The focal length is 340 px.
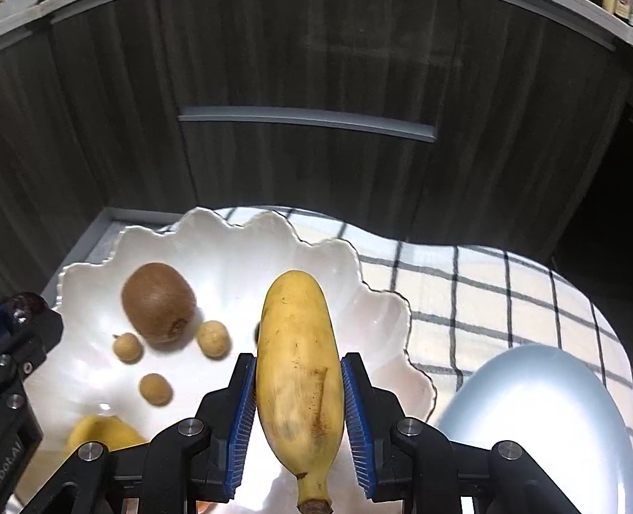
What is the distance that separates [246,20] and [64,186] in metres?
0.709

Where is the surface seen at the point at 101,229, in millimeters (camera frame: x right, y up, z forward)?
(-748, 104, 1020)

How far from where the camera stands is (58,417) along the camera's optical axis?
0.572 ft

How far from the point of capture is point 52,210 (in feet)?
2.502

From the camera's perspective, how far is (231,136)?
759mm

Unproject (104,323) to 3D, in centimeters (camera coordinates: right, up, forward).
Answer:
(-17.6, -5.4, 24.0)

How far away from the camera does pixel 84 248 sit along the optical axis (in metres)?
0.942

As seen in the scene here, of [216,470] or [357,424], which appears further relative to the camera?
[357,424]

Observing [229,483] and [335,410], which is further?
[335,410]

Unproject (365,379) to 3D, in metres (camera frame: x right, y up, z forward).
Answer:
(0.016, -0.039, 0.102)

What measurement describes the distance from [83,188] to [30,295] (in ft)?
3.262

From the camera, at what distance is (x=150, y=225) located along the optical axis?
1048 mm

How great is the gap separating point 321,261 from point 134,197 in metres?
0.924

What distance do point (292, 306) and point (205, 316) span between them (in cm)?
17.2

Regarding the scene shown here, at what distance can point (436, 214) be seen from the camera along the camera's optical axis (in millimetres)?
822

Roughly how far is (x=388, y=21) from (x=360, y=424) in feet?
2.164

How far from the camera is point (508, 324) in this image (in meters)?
0.283

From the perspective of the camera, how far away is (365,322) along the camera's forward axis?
23.7 cm

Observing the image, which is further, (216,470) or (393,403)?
(393,403)

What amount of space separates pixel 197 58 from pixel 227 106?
135 millimetres

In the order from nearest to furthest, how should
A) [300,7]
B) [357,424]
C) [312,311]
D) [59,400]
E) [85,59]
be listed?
1. [357,424]
2. [312,311]
3. [59,400]
4. [300,7]
5. [85,59]

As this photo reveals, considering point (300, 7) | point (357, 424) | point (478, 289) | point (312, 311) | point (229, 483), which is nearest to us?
point (229, 483)

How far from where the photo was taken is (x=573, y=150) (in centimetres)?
59.3
